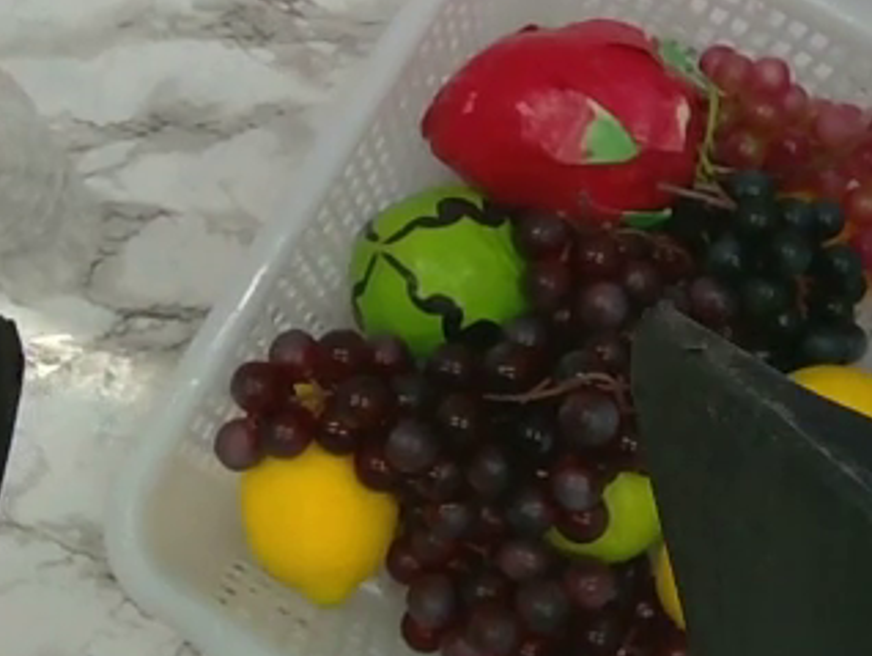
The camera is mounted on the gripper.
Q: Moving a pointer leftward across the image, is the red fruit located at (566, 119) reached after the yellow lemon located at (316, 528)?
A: no
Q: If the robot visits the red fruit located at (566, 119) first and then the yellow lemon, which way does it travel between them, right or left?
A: left
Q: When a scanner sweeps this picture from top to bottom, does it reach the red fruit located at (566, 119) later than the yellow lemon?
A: no
